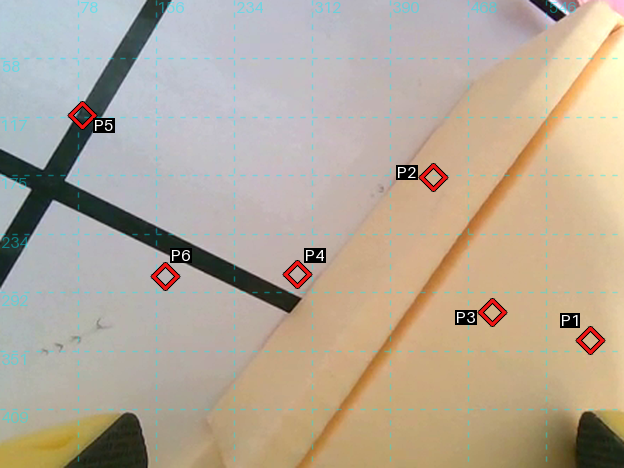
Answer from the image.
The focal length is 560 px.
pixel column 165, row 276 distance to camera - 11.0 cm
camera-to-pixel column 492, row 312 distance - 8.7 cm
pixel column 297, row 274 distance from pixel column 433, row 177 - 3.5 cm
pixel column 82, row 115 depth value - 10.7 cm
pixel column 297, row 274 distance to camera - 11.8 cm
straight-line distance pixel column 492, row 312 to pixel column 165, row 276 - 6.2 cm
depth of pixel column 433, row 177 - 10.3 cm
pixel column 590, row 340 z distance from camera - 9.2 cm
